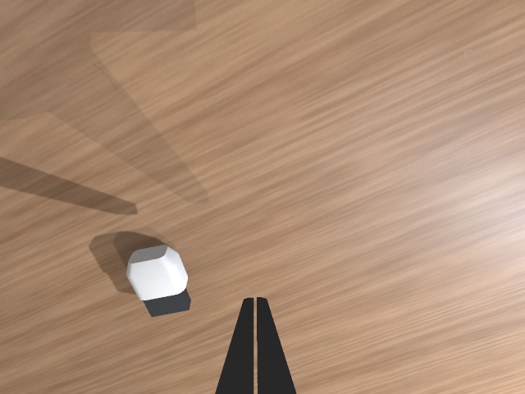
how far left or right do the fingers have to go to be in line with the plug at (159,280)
Laterally, the plug at (159,280) lies away from the gripper tips by 4.5 cm to the left.
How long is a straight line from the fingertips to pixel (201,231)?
Distance from the claw tips to pixel (201,231) is estimated at 4.5 cm.
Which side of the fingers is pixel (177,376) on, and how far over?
The TCP must translate sideways to align with pixel (177,376), by 5.2 cm to the left.
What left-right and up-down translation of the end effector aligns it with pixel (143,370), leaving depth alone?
You point straight at pixel (143,370) after moving 7.3 cm to the left and 9.5 cm down.
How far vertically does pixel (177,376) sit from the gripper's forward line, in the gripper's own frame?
Seen from the wrist camera, pixel (177,376) sits off the gripper axis vertically, at 10.3 cm down.
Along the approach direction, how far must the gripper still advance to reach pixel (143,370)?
Along where the gripper points, the separation between its tips and pixel (143,370) is 3.4 cm.
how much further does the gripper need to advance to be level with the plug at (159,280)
The axial distance from the jaws to the plug at (159,280) is 2.0 cm.
